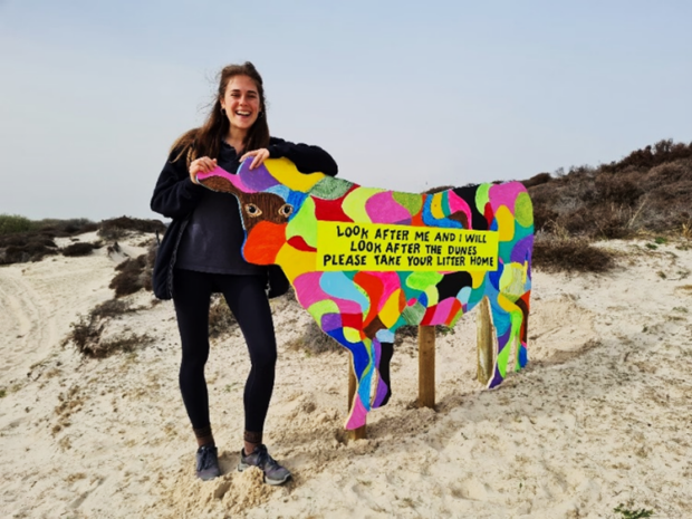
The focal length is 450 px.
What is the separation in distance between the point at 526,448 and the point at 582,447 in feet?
1.05

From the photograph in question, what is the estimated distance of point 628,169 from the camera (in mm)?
12977

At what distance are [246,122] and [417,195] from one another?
45.1 inches

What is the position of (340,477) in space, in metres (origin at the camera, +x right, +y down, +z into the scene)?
(-0.03, 1.16, 2.39)

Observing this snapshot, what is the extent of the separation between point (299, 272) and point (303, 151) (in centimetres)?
67

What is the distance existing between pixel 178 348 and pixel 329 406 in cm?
297

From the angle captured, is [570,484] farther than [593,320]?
No

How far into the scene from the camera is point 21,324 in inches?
312

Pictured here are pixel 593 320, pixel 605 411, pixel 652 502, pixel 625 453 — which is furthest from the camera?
pixel 593 320

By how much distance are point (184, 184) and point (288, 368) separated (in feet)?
9.35

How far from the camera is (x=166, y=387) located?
4.46m

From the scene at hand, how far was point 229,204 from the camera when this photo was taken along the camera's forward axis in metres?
2.32

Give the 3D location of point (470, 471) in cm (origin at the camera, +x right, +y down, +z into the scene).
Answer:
(68, 116, 246)

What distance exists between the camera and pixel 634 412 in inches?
118

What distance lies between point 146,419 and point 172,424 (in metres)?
0.35

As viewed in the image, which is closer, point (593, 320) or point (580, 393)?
point (580, 393)

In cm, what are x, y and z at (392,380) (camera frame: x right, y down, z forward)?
(41, 107, 398)

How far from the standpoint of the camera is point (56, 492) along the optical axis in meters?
2.68

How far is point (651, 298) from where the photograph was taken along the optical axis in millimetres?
5074

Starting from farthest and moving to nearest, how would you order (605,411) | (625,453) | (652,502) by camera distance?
(605,411) → (625,453) → (652,502)

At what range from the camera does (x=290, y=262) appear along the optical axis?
2.43 m

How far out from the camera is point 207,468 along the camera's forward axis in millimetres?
2482

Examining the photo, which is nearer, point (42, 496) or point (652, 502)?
point (652, 502)
